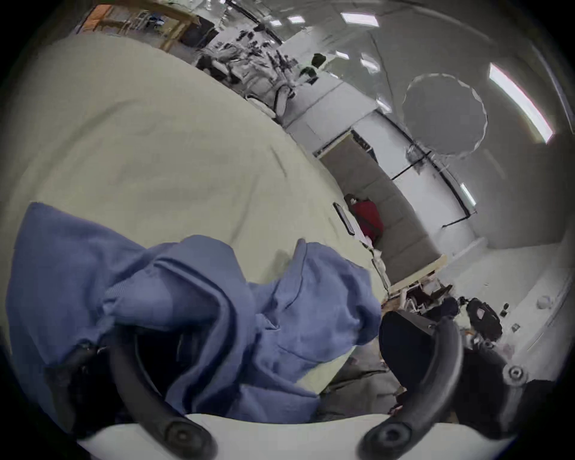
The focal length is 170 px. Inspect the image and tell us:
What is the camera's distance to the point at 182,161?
0.572 feet

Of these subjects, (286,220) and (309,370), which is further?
(286,220)

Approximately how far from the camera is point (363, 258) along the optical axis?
2.110 ft

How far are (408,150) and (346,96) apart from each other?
4901mm

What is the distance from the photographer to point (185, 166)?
0.576 ft

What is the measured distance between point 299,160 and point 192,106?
0.532m

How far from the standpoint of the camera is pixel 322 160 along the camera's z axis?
133.3 cm

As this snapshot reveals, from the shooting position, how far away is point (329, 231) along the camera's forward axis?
465 mm

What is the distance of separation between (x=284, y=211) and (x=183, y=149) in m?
0.202

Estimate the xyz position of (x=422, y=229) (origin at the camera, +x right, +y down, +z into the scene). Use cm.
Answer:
(79.9, -0.4, 80.3)

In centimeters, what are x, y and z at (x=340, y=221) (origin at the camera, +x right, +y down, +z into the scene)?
(21.6, -3.8, 67.0)

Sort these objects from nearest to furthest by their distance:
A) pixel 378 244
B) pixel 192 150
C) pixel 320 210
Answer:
1. pixel 192 150
2. pixel 320 210
3. pixel 378 244

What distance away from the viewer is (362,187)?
3.529ft

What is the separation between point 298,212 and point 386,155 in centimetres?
752.6

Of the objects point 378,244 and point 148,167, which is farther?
point 378,244

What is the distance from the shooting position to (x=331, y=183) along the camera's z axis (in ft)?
3.302

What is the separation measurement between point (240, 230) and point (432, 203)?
7528 mm

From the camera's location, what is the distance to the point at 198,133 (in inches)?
9.13

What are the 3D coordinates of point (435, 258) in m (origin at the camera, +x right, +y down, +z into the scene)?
(0.855, 0.162, 0.733)

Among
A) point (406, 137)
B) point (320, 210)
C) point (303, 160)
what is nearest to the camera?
point (320, 210)

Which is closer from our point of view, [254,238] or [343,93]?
[254,238]

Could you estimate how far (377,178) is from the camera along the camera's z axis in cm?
101.8

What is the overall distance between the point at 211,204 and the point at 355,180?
114.2 cm
